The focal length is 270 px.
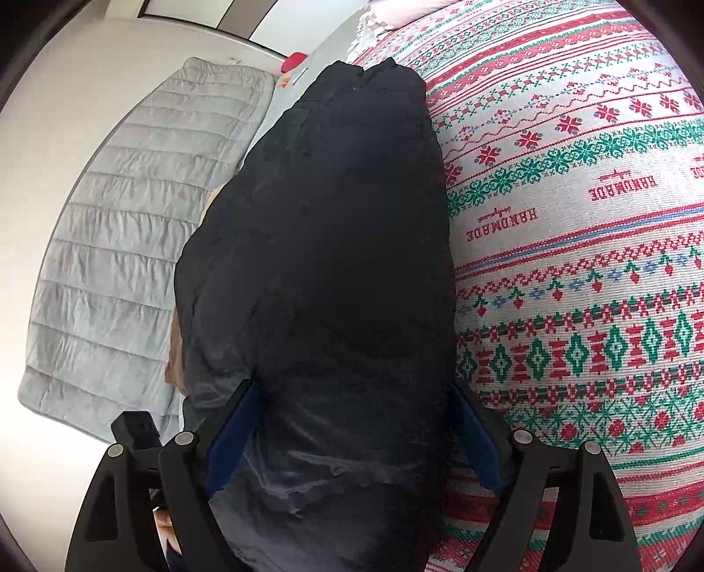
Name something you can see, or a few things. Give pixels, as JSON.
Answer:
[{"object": "grey quilted cover", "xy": [119, 229]}, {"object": "jacket", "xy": [326, 247]}]

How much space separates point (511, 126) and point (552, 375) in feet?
0.709

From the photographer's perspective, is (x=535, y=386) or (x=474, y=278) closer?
(x=535, y=386)

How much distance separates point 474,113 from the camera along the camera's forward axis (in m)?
0.214

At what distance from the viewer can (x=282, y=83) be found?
0.986m

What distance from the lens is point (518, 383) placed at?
0.491 ft

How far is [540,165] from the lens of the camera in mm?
155

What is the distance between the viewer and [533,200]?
161mm

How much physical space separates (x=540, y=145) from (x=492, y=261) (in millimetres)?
116

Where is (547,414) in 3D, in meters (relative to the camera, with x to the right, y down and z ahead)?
(0.122, 0.067, 0.127)

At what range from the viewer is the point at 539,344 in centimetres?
14.4

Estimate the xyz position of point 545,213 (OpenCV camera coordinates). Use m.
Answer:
(0.141, -0.068, 0.152)

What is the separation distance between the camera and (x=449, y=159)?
23.2cm

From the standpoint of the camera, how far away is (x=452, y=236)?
8.53 inches

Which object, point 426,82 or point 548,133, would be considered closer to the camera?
point 548,133

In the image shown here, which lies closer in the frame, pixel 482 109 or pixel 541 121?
pixel 541 121

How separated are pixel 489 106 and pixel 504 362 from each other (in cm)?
25.4

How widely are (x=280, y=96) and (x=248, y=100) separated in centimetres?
14.5
